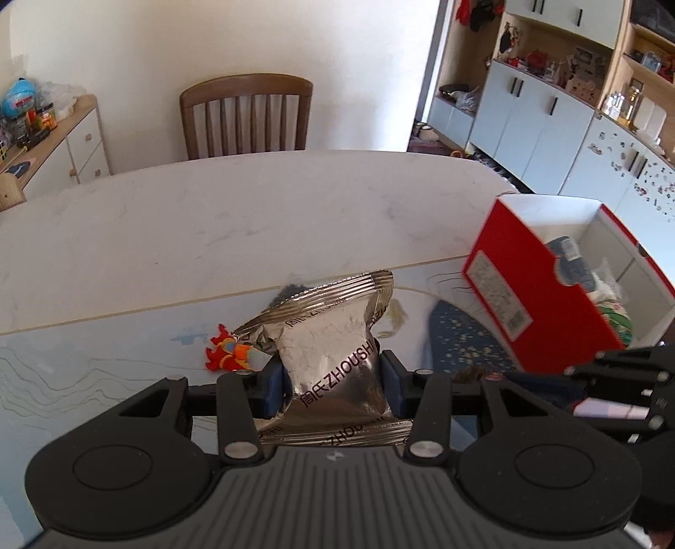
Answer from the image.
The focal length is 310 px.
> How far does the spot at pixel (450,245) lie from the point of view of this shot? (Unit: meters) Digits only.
0.396
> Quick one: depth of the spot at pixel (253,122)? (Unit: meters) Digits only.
1.008
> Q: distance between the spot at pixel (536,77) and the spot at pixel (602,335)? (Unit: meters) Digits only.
2.373
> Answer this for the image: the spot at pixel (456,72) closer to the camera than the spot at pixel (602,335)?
No
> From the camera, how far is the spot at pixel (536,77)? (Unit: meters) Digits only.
1.555
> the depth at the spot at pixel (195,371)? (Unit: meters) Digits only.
0.239
